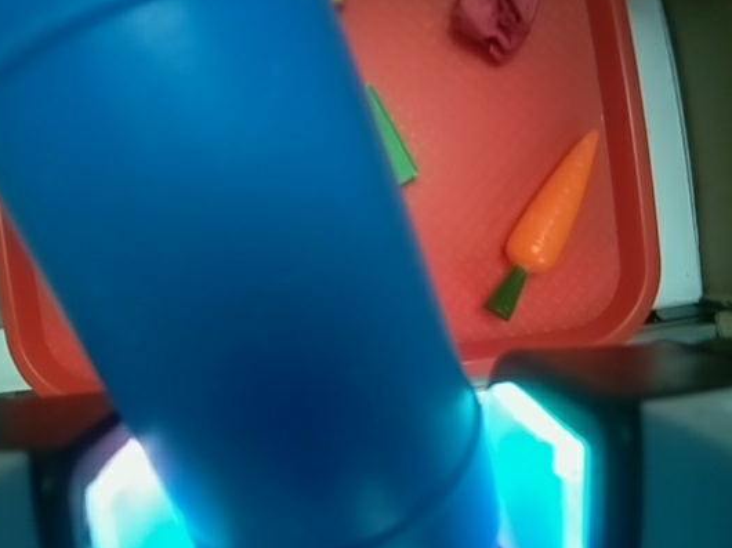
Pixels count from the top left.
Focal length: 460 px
I'd like the distance from the camera to the crumpled red cloth at (497, 6). (in inches) Round it. Tell me briefly.
Around 10 in.
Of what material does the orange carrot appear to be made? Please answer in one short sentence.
The carrot appears to be made of smooth, shiny plastic.
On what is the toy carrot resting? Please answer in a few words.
On the red tray
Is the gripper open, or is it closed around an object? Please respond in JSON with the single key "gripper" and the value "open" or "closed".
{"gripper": "closed"}
What distance separates the red tray at (611, 198) from the camera (inches)? Round it. Tell me briefly.
12 in, roughly.
